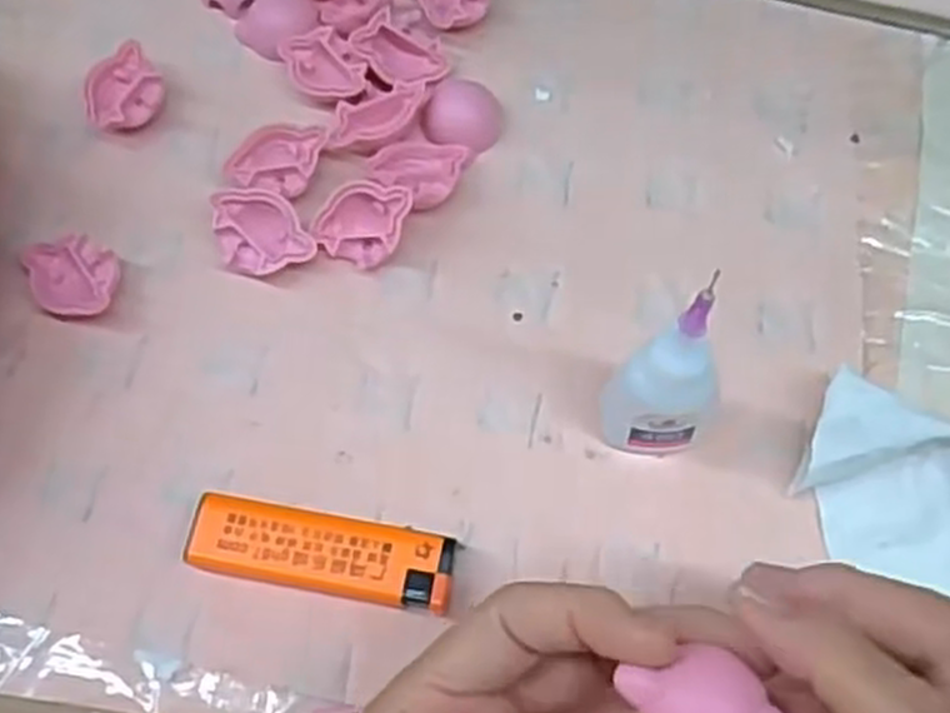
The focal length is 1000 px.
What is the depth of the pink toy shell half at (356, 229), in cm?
34.7
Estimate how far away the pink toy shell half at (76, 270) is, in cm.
34.5
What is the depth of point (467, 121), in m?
0.364
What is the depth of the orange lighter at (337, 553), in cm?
30.6
